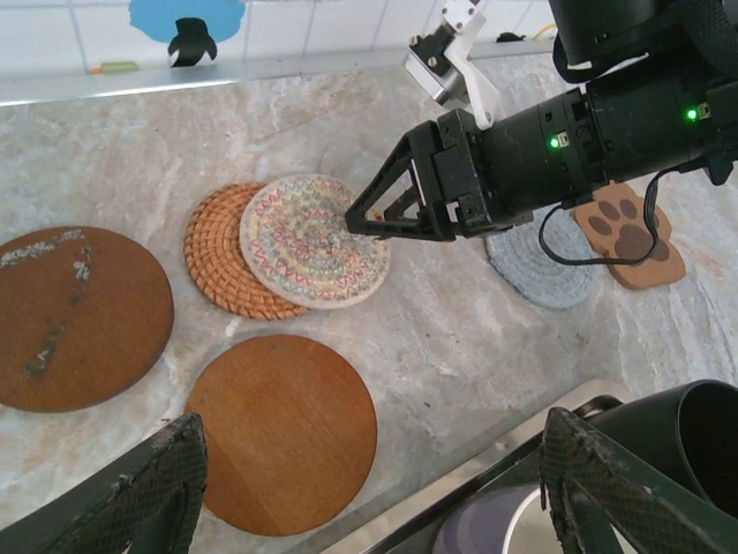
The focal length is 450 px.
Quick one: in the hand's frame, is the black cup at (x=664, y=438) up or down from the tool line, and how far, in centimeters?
The up/down move of the end effector in its own frame that lines it up with the black cup at (x=664, y=438) is 10.1 cm down.
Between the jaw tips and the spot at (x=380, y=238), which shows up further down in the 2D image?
In the 2D image, the jaw tips appear further down.
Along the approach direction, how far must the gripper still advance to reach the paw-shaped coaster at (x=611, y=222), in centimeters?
Around 33.0 cm to go.
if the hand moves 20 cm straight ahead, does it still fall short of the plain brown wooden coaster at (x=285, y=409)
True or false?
false
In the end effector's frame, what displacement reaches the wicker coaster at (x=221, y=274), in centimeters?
Measured from the fingertips in the gripper's frame, the wicker coaster at (x=221, y=274) lies 9.5 cm left, 5.7 cm down and 18.8 cm forward.
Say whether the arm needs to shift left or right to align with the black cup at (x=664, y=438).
I'd say right.
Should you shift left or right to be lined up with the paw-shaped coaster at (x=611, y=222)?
The answer is right.
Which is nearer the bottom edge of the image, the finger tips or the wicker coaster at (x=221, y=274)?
The finger tips are nearer the bottom of the image than the wicker coaster at (x=221, y=274).
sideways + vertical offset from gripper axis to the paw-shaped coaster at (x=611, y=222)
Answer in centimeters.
The sideways and vertical offset from the gripper's axis to the paw-shaped coaster at (x=611, y=222) is 22.6 cm right and 7.4 cm down.
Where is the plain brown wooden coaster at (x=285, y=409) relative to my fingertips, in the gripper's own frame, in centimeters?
You'd move 4.9 cm left, 11.1 cm down and 12.5 cm forward.
